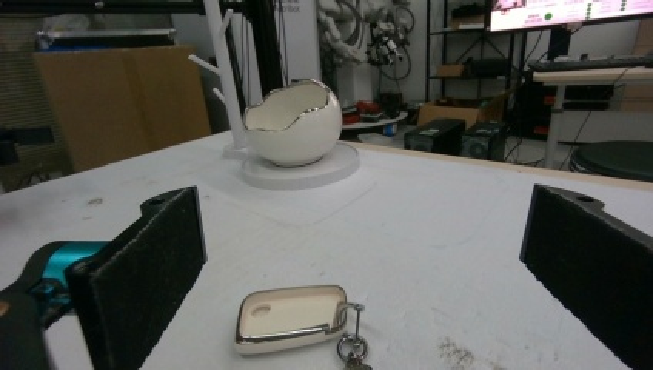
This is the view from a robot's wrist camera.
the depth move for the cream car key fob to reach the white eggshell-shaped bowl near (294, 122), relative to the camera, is farther
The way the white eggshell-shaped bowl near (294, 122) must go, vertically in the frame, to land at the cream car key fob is down.
